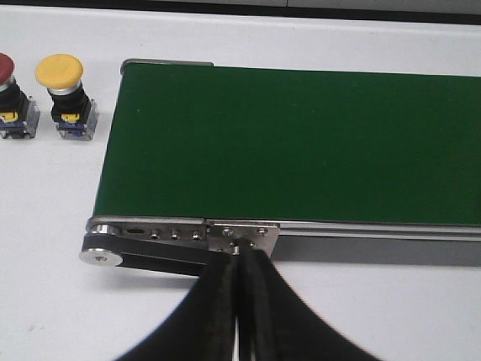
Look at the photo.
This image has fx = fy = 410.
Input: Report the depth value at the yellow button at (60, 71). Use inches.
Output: About 14 in
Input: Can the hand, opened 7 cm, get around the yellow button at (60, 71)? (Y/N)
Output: Y
